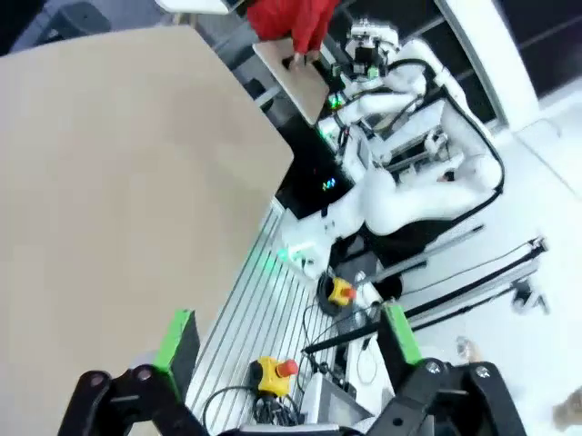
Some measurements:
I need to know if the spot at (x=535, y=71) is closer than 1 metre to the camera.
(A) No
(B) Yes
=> A
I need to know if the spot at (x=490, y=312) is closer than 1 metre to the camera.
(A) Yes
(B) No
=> B
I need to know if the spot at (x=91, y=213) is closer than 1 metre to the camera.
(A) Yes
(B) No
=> A
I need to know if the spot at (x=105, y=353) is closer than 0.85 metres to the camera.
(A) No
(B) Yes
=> B
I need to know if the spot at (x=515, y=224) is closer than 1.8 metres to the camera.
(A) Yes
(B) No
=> B
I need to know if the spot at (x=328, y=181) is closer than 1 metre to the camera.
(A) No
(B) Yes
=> A
